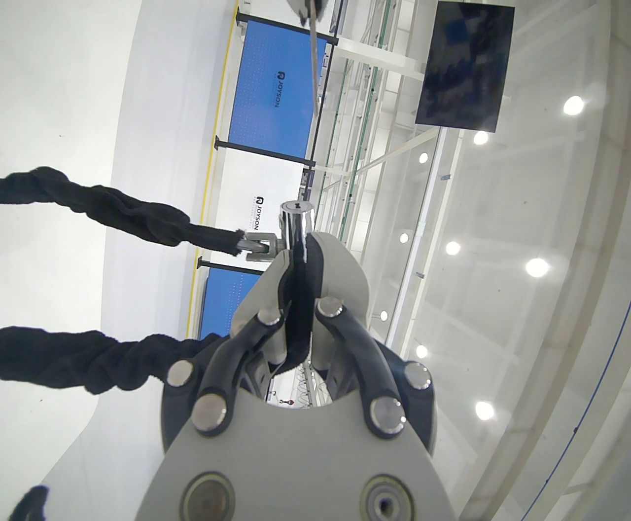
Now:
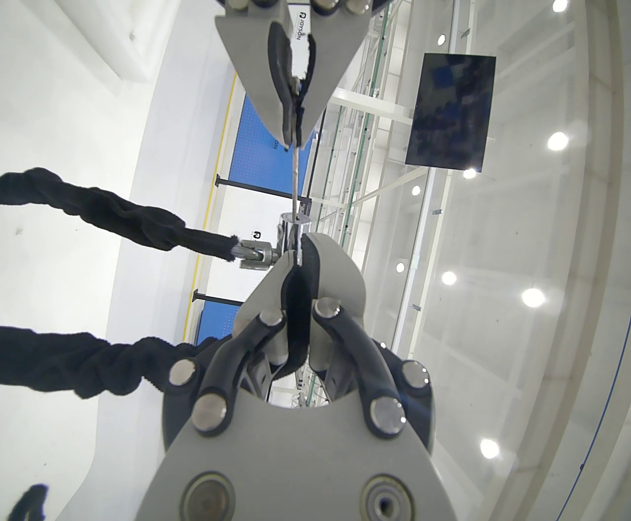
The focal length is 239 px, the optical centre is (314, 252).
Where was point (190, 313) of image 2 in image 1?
[195, 281]
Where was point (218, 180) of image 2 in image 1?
[217, 143]
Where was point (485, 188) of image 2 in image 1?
[496, 155]
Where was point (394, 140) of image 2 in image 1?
[402, 103]
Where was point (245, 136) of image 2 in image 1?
[244, 95]
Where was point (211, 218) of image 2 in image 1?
[212, 185]
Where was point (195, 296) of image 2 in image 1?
[200, 263]
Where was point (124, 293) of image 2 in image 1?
[127, 256]
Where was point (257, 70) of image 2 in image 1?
moved
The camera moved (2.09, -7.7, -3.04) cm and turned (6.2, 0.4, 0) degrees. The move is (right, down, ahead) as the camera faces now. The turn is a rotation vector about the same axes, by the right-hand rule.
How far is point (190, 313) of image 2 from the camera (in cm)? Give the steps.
Match in image 1: (195, 281)
Lens distortion: small
Corrected for the turn = (195, 281) rotated by (-6.2, -0.4, 0) degrees = (191, 308)
Shift in y = 308 - 313 = -5 px, too small to triangulate
Estimated depth ≈ 273.3 cm
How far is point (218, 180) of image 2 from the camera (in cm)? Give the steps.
Match in image 1: (217, 143)
Lens distortion: small
Corrected for the turn = (217, 143) rotated by (-6.2, -0.4, 0) degrees = (219, 173)
Shift in y = 173 - 180 = -7 px, too small to triangulate
Estimated depth ≈ 260.0 cm
